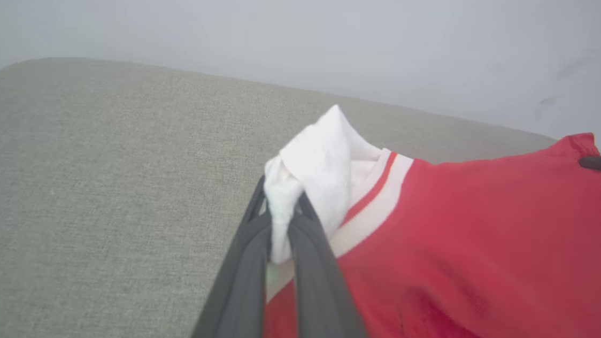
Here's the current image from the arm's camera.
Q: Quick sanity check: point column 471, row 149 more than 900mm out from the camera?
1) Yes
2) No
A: 2
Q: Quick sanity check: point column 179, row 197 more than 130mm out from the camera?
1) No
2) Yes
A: 2
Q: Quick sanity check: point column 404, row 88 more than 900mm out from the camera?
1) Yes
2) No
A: 2
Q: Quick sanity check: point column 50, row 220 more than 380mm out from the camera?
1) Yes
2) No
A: 2
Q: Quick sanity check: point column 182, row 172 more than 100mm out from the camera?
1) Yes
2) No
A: 1
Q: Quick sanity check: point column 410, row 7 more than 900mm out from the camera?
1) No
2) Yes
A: 1
